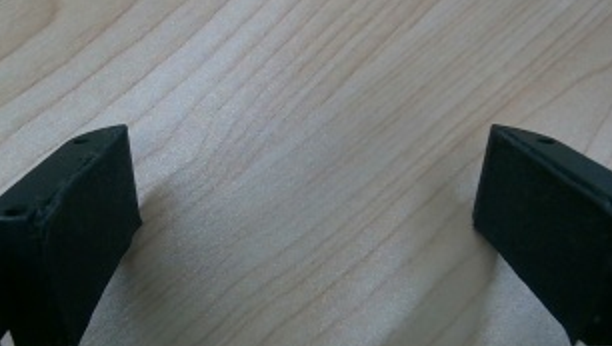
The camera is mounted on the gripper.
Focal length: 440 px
Which is farther away in this picture, point <563, 23> or point <263, 331>? Reply in plain English.
Out of point <563, 23> and point <263, 331>, the one further from the camera is point <563, 23>.
Need depth of point <229, 93> from the camera. Reply in plain English.
The image puts point <229, 93> at a depth of 11.4 cm.
What's the z-distance of point <493, 45> from the camera? Reply in plain English.
Point <493, 45> is at a depth of 12.5 cm.
